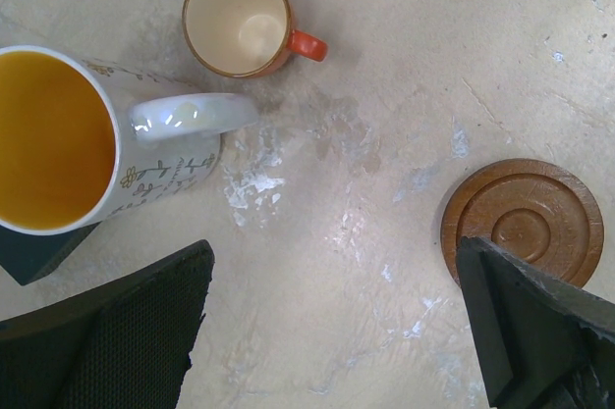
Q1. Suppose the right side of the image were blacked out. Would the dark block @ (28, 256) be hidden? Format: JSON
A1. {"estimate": "no"}

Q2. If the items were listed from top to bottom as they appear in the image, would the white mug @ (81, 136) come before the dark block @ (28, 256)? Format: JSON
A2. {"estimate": "yes"}

